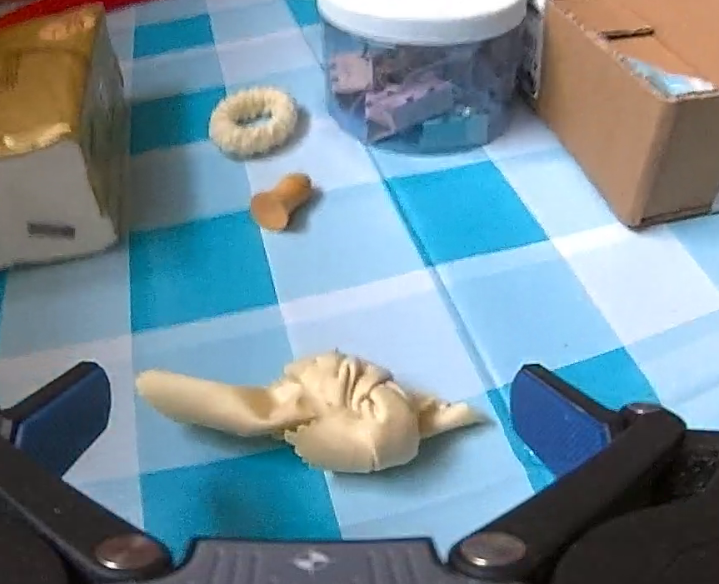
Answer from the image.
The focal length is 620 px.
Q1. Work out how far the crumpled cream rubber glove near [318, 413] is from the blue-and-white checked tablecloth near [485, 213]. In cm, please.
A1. Straight-line distance, the crumpled cream rubber glove near [318, 413] to the blue-and-white checked tablecloth near [485, 213]: 12.5 centimeters.

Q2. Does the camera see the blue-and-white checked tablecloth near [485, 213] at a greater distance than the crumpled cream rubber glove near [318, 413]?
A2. Yes

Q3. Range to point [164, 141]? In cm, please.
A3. Point [164, 141] has a depth from the camera of 29.7 centimeters.

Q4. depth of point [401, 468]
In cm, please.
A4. Relative to the camera, point [401, 468] sits at a depth of 18.1 centimeters.

